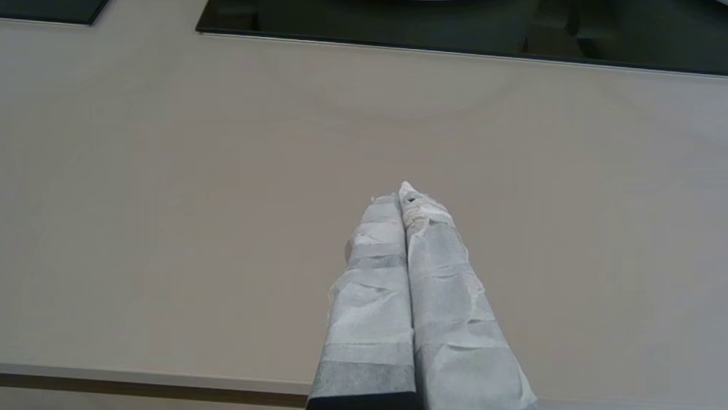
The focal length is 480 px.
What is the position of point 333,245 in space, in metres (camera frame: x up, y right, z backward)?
(-0.023, -0.017, -0.270)

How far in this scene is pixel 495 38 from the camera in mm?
386

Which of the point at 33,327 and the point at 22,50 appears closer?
the point at 33,327

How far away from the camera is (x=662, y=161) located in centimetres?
31.7

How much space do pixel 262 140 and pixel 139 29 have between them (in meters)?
0.159

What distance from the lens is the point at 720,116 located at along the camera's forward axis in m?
0.345

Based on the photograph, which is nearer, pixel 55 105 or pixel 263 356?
pixel 263 356

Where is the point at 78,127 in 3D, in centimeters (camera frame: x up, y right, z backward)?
(5.1, -18.7, -31.6)

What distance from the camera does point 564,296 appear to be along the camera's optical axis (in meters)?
0.256

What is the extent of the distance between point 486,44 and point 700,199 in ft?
0.614

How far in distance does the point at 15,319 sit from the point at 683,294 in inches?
13.90

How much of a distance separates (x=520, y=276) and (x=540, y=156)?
9.4 centimetres

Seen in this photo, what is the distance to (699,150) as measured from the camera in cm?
32.5

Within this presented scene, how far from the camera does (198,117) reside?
0.325m

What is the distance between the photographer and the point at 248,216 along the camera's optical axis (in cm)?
27.9

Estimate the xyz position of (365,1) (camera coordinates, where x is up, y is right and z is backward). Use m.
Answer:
(0.169, 0.002, -0.408)

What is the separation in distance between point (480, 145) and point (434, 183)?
0.046 metres

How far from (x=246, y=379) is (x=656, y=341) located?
0.208m

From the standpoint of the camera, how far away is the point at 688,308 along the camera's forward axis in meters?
0.254

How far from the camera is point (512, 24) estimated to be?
0.399 m
